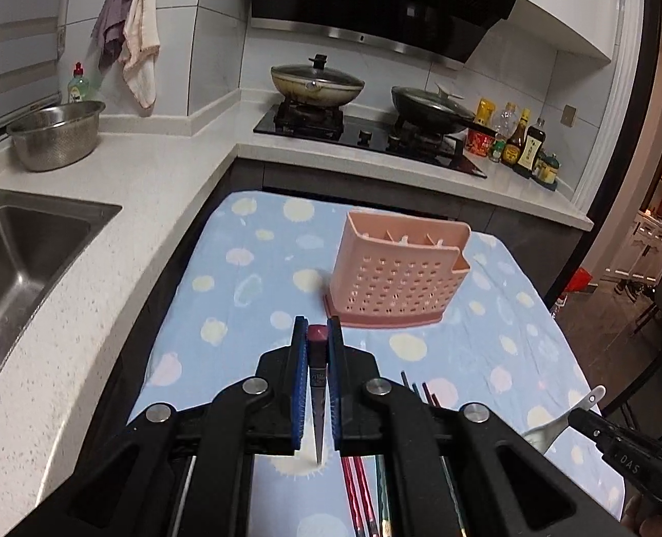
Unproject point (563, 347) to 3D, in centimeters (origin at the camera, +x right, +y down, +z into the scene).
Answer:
(44.3, 16.0, 46.9)

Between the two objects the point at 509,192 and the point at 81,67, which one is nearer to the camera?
the point at 81,67

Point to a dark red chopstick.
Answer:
(318, 392)

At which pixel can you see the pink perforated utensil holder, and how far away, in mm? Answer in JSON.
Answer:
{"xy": [399, 279], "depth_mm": 385}

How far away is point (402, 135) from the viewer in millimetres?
1051

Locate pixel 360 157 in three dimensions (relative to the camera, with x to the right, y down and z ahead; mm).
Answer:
(82, -299, 813)

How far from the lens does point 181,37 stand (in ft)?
1.81

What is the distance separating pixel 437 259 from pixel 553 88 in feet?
4.85

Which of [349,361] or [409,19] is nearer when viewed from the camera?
[349,361]

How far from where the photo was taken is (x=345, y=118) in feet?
3.75

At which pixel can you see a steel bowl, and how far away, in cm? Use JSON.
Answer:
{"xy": [57, 133], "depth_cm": 43.1}

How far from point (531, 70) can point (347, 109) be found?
0.96m

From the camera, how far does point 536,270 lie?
1081 mm

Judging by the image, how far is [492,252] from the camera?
0.67 meters

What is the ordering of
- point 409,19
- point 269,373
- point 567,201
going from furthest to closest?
point 567,201
point 409,19
point 269,373

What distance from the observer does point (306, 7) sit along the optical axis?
33.89 inches

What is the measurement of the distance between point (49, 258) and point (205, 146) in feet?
1.54

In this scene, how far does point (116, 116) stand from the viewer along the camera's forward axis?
0.65 m

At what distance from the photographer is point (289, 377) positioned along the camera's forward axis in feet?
0.27

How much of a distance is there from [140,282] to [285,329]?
0.19 metres
